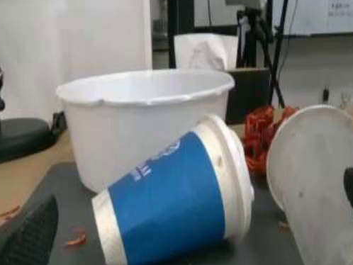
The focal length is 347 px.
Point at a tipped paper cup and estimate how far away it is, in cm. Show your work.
Pixel: (174, 202)
Edge pixels: (94, 216), (248, 171)
Size in pixels = √((248 - 94)² + (216 - 171)²) = 160 px
Actual size ≈ 12.3 cm
Depth = focal length × actual size / size in pixels = 347 × 12.3 / 160 = 26.7 cm
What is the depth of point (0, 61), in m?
0.71
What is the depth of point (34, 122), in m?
0.62
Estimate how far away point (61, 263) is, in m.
0.30
